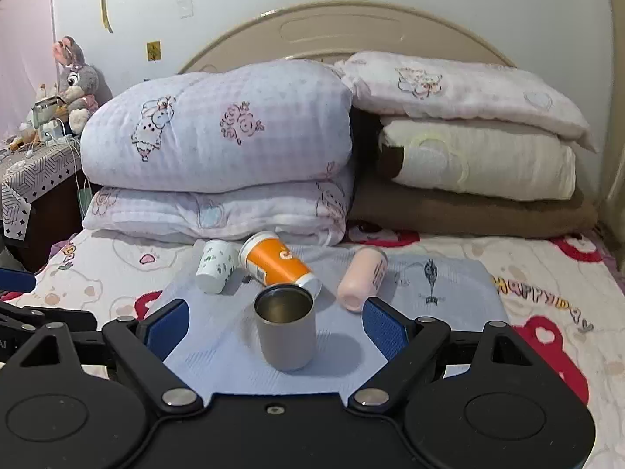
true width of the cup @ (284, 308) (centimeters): 6.9
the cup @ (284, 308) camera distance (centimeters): 41.1
